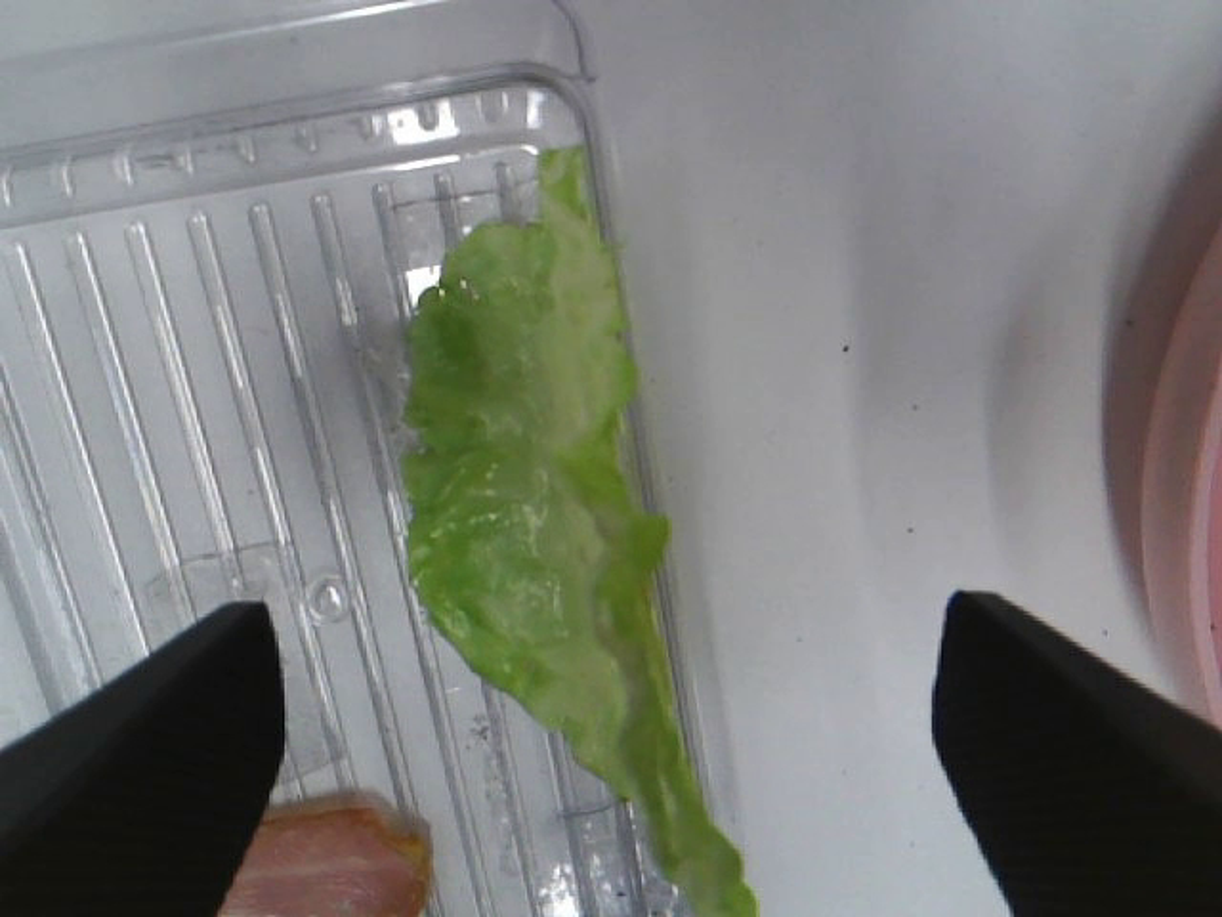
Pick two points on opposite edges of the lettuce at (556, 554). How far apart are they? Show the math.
True span: about 5.1 cm
Edges: (415, 586), (668, 530)
Apparent span = sqrt((668 - 415)^2 + (586 - 530)^2) = 259 px
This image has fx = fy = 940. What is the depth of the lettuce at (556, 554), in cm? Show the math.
Distance = focal length * true span / apparent span = 940 * 5.1 / 259 = 18.5 cm
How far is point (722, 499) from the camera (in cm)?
18.8
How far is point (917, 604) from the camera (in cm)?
19.4
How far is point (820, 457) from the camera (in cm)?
18.6
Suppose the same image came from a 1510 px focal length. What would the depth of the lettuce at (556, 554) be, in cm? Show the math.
Distance = focal length * true span / apparent span = 1510 * 5.1 / 259 = 29.7 cm
